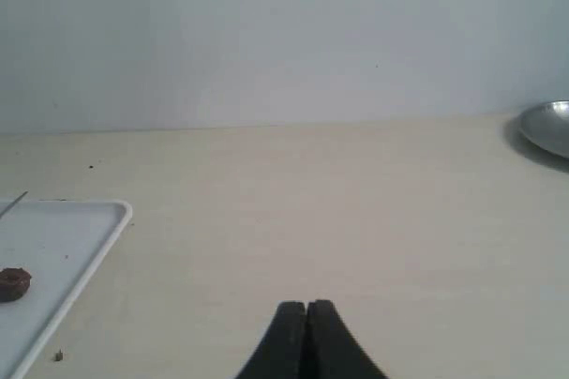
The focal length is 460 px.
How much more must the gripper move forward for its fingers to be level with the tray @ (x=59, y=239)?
32.6 centimetres

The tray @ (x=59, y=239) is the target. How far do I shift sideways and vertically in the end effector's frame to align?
left by 23.6 centimetres, down by 11.9 centimetres

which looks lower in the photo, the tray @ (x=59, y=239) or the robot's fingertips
the robot's fingertips

